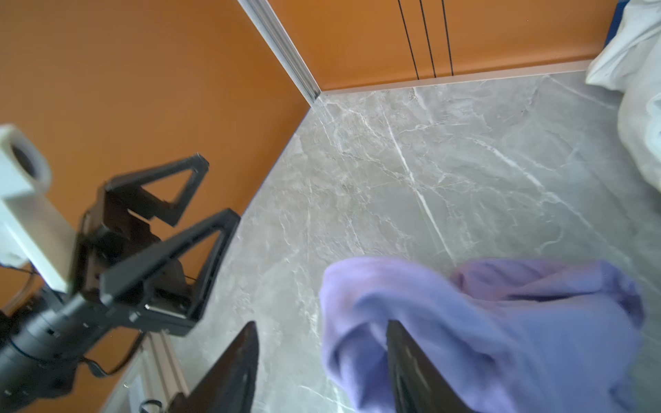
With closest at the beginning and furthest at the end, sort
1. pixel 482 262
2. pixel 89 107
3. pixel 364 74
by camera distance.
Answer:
pixel 482 262 → pixel 89 107 → pixel 364 74

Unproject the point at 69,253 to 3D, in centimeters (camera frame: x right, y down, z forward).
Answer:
(-17.2, 3.4, 15.7)

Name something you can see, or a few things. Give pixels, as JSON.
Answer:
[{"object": "cloth", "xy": [464, 304]}]

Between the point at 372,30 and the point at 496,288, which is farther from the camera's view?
the point at 372,30

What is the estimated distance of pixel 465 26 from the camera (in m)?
0.40

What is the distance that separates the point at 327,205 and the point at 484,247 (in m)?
0.27

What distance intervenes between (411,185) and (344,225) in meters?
0.13

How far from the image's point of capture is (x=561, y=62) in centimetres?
36.5

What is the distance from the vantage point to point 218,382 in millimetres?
64

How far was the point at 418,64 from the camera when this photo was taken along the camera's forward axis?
19.79 inches

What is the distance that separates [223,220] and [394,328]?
123 millimetres

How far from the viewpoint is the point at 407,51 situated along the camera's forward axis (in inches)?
19.34

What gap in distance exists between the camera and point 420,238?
33.4 cm

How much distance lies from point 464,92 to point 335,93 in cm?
34.4

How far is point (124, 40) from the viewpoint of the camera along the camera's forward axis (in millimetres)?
441

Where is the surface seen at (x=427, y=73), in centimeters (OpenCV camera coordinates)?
(22.8, -26.1, 50.7)

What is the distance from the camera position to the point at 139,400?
47.7 centimetres

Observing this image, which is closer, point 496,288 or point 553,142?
point 496,288
